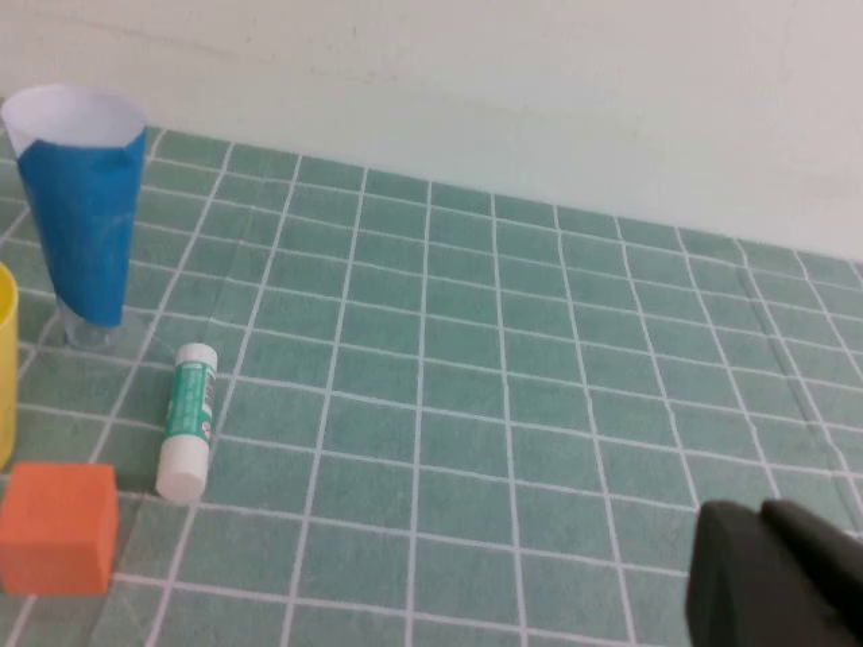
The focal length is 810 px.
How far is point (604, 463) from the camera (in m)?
0.42
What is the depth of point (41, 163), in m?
0.32
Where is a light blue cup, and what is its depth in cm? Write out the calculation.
Position in the image: (76, 138)
Endpoints: (63, 85), (125, 295)
Size in pixels = √((125 − 63)² + (295 − 85)²) = 219 px
Actual size ≈ 9.7 cm
Distance from the camera = focal length × actual size ÷ size in pixels = 810 × 9.7 ÷ 219 = 35.9 cm
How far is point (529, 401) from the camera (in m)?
0.45
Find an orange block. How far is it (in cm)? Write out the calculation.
Position in the image: (61, 508)
Endpoints: (59, 464), (59, 595)
Size in pixels = 595 − 464 = 131 px
Actual size ≈ 4.8 cm
Distance from the camera = focal length × actual size ÷ size in pixels = 810 × 4.8 ÷ 131 = 29.7 cm
